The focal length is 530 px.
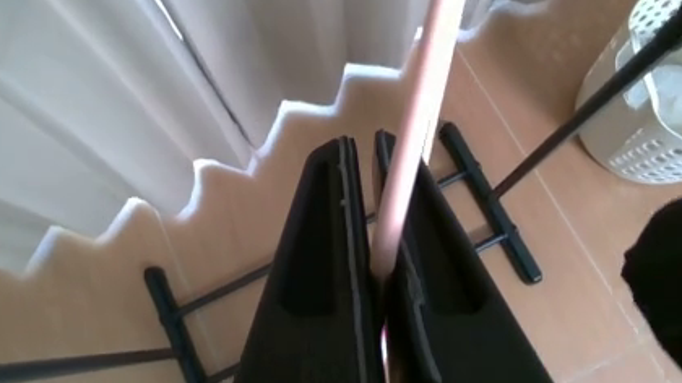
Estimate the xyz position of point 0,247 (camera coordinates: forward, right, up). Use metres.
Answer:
(1.098, -0.725, -0.119)

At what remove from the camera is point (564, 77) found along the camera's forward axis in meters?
1.27

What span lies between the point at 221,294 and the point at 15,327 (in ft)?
1.57

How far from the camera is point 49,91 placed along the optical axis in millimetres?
698

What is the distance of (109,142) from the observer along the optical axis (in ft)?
2.88

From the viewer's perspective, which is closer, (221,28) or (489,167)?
(221,28)

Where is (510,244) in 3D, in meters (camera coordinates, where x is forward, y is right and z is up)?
(1.152, 0.363, -0.112)

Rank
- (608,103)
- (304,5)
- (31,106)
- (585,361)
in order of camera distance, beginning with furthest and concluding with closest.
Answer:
(585,361)
(304,5)
(31,106)
(608,103)

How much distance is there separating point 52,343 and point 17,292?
149 millimetres

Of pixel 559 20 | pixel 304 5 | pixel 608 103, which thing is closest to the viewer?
pixel 608 103

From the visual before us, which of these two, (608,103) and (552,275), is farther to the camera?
(552,275)

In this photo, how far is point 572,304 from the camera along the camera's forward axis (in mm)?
1144

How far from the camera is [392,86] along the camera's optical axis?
4.186ft

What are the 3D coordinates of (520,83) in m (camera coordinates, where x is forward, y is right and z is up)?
(1.270, 0.426, 0.259)

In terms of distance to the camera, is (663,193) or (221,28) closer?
(221,28)

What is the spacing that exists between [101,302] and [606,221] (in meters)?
1.14

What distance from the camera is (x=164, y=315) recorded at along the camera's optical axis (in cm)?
112.7

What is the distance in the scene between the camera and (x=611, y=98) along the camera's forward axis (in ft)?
1.99

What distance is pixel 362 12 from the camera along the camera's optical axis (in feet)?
3.30

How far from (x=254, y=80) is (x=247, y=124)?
0.12 meters

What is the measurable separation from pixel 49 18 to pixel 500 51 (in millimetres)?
1011

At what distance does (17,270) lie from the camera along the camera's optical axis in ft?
3.90

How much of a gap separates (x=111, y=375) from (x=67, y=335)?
138 millimetres
